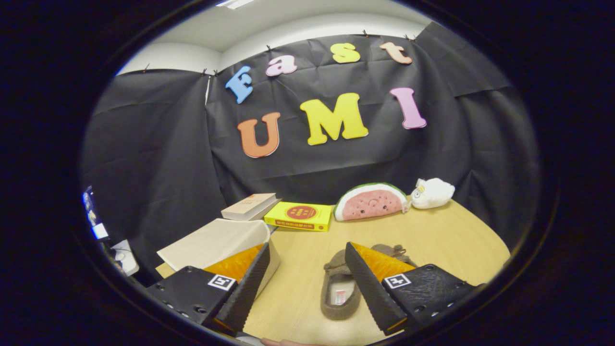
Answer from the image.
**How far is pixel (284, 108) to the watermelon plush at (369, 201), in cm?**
Approximately 80.2 cm

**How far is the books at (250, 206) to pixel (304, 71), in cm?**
Approximately 99.8 cm

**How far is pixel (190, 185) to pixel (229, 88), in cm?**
Approximately 97.4 cm

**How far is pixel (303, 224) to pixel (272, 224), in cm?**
Approximately 13.2 cm

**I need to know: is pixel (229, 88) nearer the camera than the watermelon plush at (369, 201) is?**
No

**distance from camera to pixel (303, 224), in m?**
Approximately 0.553 m

